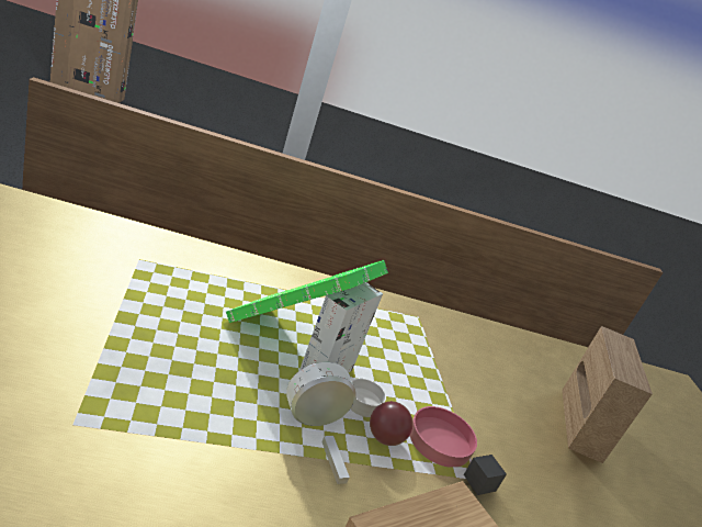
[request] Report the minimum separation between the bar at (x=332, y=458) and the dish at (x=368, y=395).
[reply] approximately 7.1 centimetres
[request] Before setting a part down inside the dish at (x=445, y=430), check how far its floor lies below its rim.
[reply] approximately 1.8 centimetres
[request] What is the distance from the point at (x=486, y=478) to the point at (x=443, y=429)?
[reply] approximately 11.0 centimetres
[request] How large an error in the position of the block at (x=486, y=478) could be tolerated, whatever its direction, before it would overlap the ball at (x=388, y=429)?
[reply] approximately 8.4 centimetres
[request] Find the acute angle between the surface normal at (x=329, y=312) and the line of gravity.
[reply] approximately 90°
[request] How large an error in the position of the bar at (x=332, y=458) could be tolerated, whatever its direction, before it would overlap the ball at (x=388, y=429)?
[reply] approximately 5.2 centimetres
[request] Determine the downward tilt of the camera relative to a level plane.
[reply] approximately 26°
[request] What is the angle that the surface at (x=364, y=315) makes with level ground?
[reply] approximately 90°
